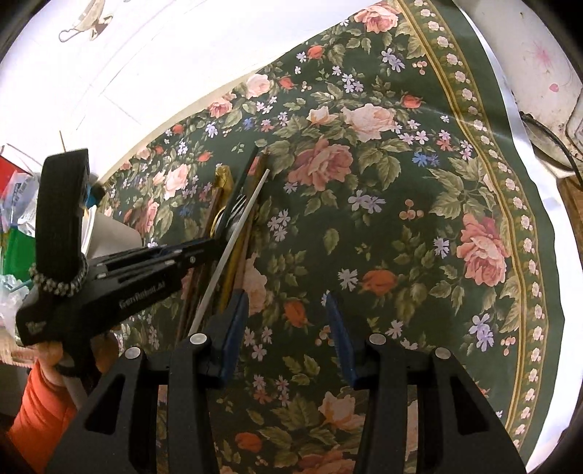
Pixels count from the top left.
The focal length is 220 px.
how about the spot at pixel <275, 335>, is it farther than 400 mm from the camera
no
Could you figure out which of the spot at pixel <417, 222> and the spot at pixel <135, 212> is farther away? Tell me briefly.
The spot at pixel <135, 212> lies farther out.
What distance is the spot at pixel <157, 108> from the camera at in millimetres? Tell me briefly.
About 292 mm.
